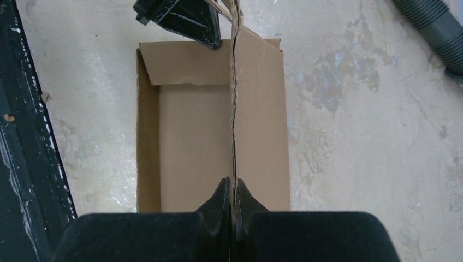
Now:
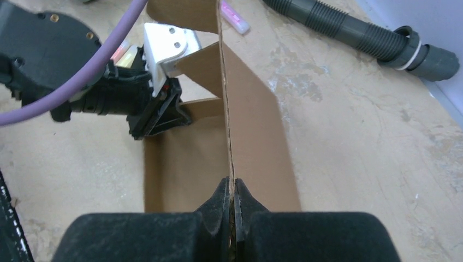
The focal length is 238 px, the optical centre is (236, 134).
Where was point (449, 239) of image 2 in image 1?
[426, 244]
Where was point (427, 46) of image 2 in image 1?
out of view
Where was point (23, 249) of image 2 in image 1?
[52, 147]
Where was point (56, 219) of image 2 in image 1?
[87, 127]
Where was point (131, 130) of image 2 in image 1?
moved
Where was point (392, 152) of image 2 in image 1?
[416, 161]
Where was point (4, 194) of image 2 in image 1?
[34, 85]
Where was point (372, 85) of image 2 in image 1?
[428, 93]
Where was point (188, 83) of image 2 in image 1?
[254, 26]
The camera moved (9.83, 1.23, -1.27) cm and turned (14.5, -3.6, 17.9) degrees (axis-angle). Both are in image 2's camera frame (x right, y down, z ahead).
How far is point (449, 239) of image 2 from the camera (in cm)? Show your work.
In image 1: (426, 244)
Lens distortion: small
With the camera's turn undone = (426, 244) rotated by (-14.5, 3.6, -17.9) degrees = (521, 252)
Shift in x = 521 - 449 = 72 px
Pixels from centre = 521 - 236 = 285 px
Depth = (focal length × move right - pixels from centre × move ahead) / shift = (238 × 9.83 - 285 × (-1.27)) / 72 = (2339.54 - (-361.95)) / 72 = 2701.49 / 72 = 37.5 cm
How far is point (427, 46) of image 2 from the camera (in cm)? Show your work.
In image 1: out of view, so can't triangulate
Depth by eye ≈ 39.1 cm
